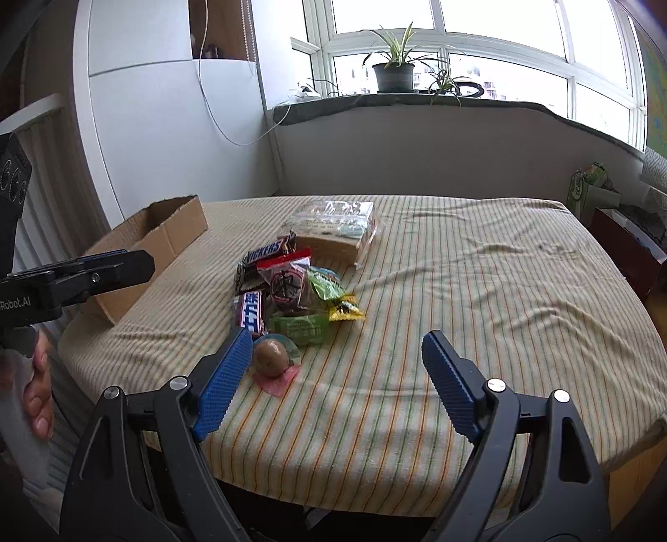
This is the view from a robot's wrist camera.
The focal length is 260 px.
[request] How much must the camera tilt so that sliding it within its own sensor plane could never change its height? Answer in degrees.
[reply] 53°
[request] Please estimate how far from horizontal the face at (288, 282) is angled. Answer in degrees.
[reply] 17°
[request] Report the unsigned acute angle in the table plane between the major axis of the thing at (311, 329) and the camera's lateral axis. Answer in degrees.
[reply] 3°
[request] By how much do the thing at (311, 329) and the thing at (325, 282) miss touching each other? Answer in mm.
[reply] 14 mm
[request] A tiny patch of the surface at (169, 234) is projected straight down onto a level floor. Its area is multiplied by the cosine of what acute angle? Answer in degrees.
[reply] 85°
